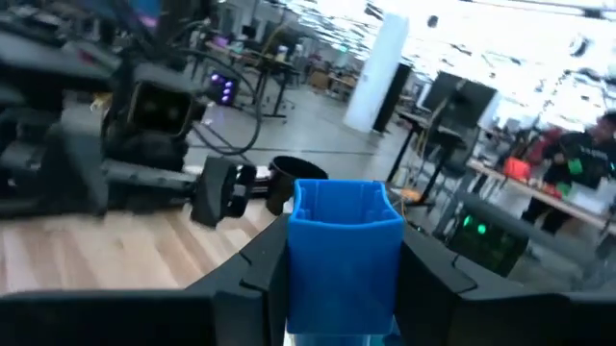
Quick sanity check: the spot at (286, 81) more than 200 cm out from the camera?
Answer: Yes.
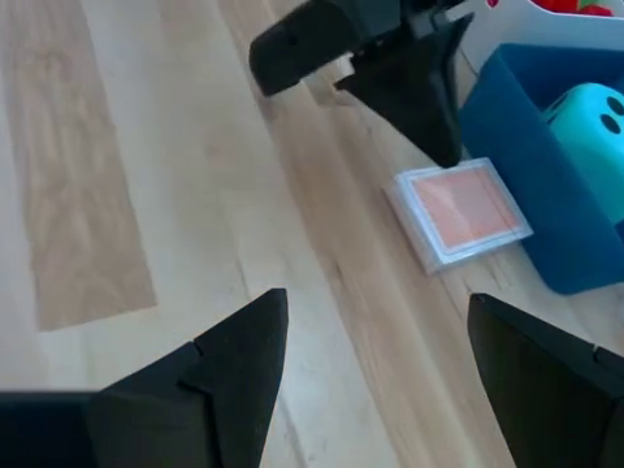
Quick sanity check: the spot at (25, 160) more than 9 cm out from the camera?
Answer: Yes.
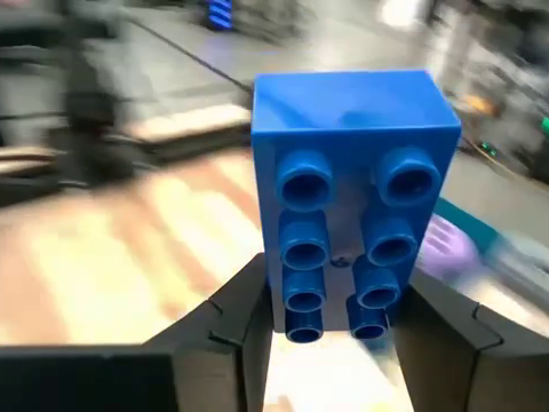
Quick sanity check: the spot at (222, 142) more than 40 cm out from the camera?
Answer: Yes.
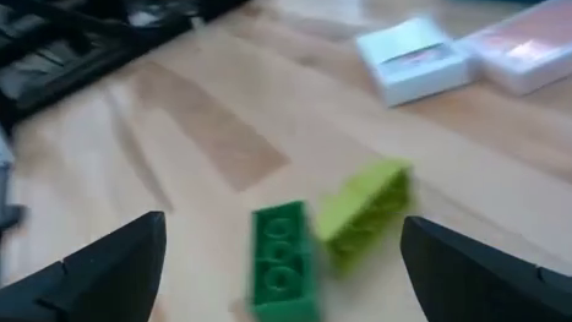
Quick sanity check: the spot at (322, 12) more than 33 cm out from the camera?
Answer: Yes.
